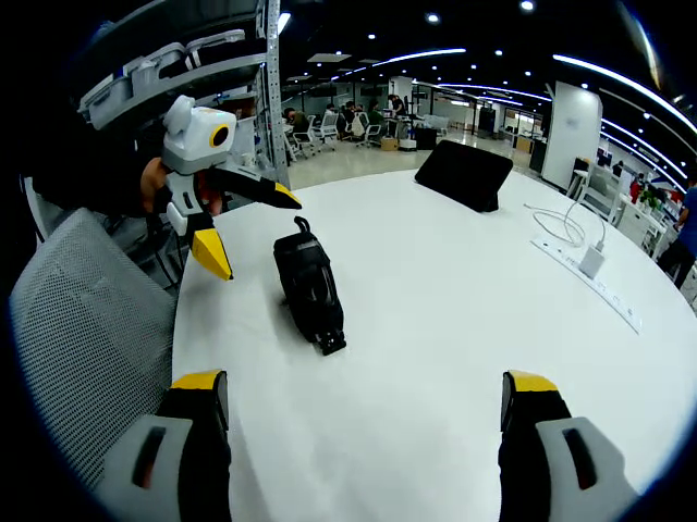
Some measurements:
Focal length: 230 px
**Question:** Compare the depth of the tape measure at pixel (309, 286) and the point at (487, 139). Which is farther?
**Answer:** the point at (487, 139)

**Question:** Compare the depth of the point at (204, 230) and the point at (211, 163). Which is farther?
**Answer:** the point at (211, 163)

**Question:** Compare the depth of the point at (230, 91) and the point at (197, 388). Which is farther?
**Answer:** the point at (230, 91)

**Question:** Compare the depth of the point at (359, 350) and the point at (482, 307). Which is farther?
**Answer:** the point at (482, 307)

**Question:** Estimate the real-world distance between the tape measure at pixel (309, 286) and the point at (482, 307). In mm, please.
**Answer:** 193 mm

